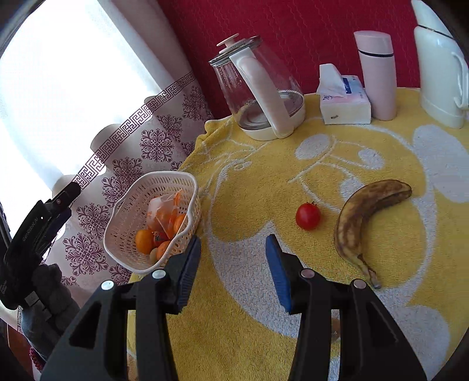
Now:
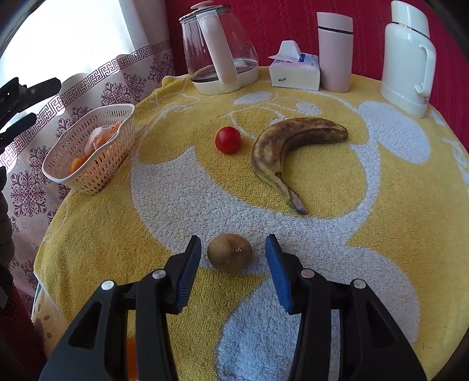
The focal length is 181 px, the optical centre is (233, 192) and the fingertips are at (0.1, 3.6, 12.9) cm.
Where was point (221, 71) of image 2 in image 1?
[274, 120]
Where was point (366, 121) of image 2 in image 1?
[423, 163]
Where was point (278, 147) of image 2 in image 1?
[358, 227]
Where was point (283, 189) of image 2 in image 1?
[364, 270]
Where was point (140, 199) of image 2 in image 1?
[231, 282]
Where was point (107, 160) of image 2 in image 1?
[182, 243]
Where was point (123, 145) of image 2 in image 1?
[194, 221]
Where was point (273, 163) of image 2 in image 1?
[355, 247]
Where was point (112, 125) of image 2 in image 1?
[172, 195]
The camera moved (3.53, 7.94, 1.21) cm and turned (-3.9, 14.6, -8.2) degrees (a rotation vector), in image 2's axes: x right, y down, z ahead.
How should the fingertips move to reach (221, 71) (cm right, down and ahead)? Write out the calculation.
Same point in image 1: (274, 120)
Lens distortion: too large to triangulate
Depth by eye ~ 24.3 cm
Right of the camera ~ -1.9 cm
Down from the camera ~ -19.4 cm
From the fingertips = (right, down, depth) - fingertips = (-1.9, -19.4, 24.3) - (0.1, 3.6, 12.9) = (-2.0, -23.0, 11.4) cm
Between the fingers? no
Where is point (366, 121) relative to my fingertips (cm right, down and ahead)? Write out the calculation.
Same point in image 1: (423, 163)
Lens distortion: too large to triangulate
Depth by eye ~ 18.2 cm
Right of the camera ~ 18.2 cm
Down from the camera ~ -9.7 cm
From the fingertips = (right, down, depth) - fingertips = (18.2, -9.7, 18.2) - (0.1, 3.6, 12.9) = (18.1, -13.3, 5.3) cm
Between the fingers? no
